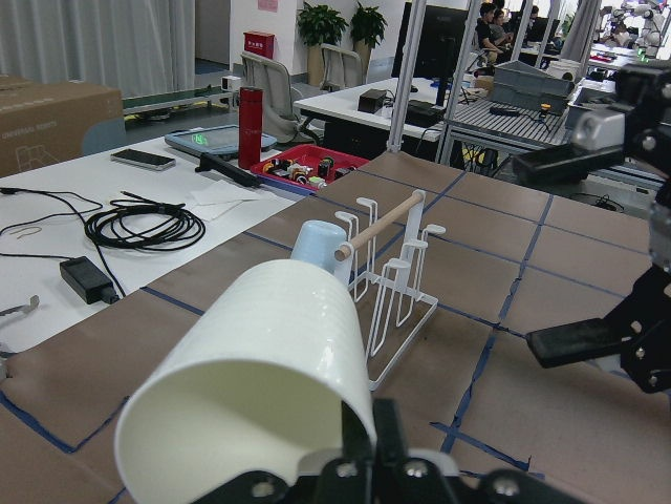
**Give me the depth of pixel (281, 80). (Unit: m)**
About 2.402 m.

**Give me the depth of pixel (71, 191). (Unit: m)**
About 1.136 m.

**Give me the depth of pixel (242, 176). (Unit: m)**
About 1.279 m.

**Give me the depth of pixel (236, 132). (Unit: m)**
About 1.569 m.

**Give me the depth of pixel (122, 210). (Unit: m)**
About 1.052 m.

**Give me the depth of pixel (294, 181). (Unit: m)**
About 1.298 m.

